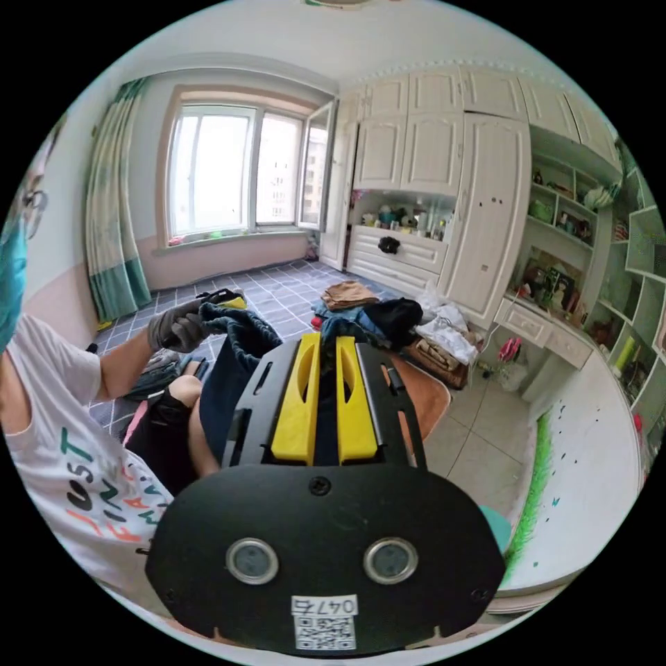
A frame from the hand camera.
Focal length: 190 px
The spot at pixel 498,423 sits 1.228 meters from the camera.
In camera coordinates, the spot at pixel 445,461 has a depth of 1.013 meters.
Measured from the camera, the spot at pixel 405,311 is 1.033 meters away.
Between the spot at pixel 445,461 and the spot at pixel 498,423, the distance is 0.717 meters.
From the lens, the spot at pixel 448,374 is about 0.850 meters away.
